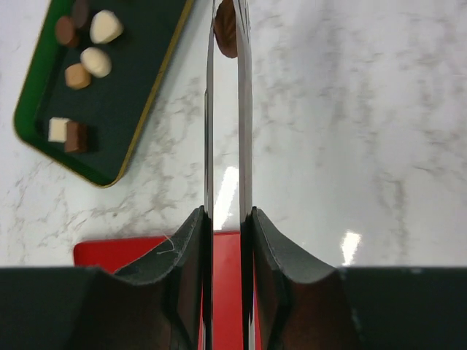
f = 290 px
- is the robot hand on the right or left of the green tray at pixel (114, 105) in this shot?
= right
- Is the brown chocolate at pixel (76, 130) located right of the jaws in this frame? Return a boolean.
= False
